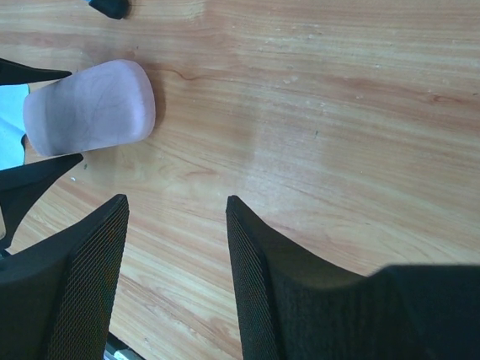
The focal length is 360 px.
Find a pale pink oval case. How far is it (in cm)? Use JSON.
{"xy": [90, 111], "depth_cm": 26.9}
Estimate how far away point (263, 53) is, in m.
0.218
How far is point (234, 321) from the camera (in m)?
0.256
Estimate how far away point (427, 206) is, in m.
0.176
